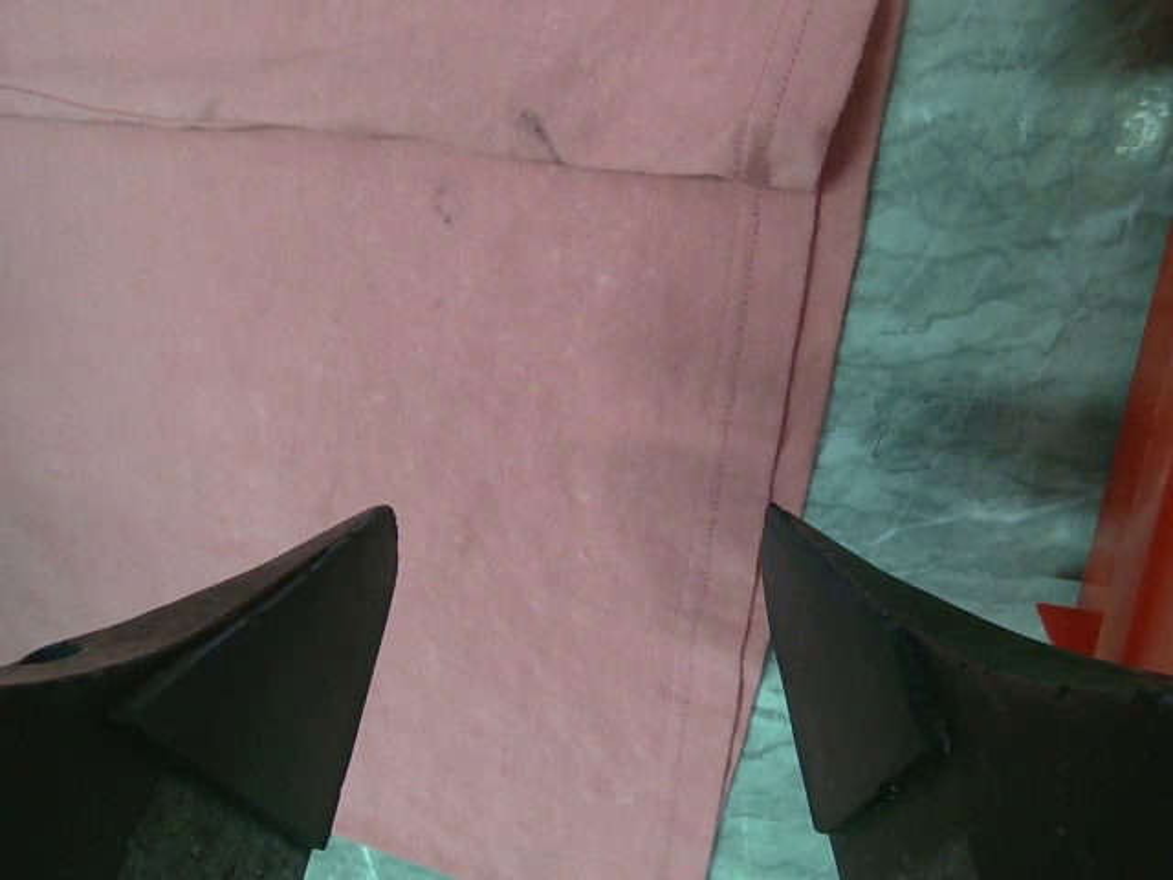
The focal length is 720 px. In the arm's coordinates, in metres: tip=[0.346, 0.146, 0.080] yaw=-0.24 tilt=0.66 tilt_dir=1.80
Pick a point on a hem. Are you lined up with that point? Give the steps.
Hem: at (746, 439)
Where the gripper would land if lowered vertically: (661, 436)
Gap right in the image ~ 0.024 m
Gap up in the image ~ 0.002 m
Image right, in the arm's axes = (cos(yaw), sin(yaw)) = (cos(-0.24), sin(-0.24)) = (0.971, -0.238)
Image up, in the arm's axes = (-sin(yaw), cos(yaw)) = (0.238, 0.971)
Move = gap right * image right + gap up * image up = 0.024 * (0.971, -0.238) + 0.002 * (0.238, 0.971) = (0.024, -0.004) m
Goal = tip + move = (0.346, 0.146) + (0.024, -0.004) = (0.370, 0.142) m
Length of the move = sqrt(0.024**2 + (-0.004)**2) = 0.024 m
Lined up (within 0.02 m)? 0.024 >= 0.02, so no
